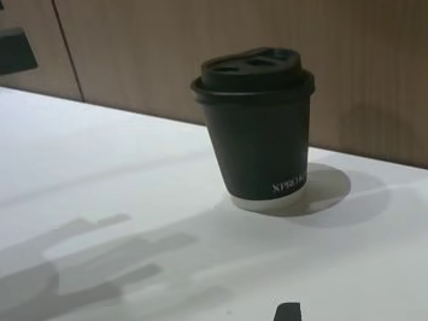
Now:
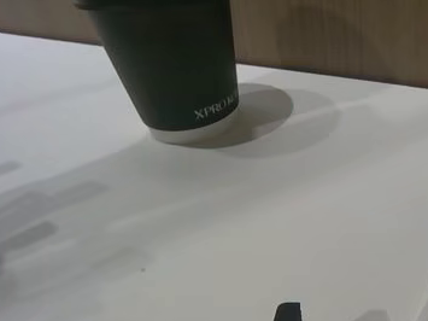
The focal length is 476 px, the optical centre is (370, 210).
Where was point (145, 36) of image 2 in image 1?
[243, 126]
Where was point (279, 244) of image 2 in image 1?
[339, 300]
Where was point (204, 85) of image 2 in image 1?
[282, 165]
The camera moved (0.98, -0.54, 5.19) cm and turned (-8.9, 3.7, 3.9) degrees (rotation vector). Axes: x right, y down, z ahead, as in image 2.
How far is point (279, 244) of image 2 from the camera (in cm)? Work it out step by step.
Match in image 1: (339, 300)
Lens distortion: small
Without the rotation = (339, 300) rotated by (8.9, -3.7, -3.9) degrees = (312, 228)
Parallax in x = 312 − 279 = 33 px
Pixels from centre = 312 − 370 = -58 px
Depth = (focal length × move right − pixels from centre × move ahead) / parallax = (476 × 0.98 − (-58) × 5.19) / 33 = (466.48 − (-301.02)) / 33 = 767.5 / 33 = 23.3 cm
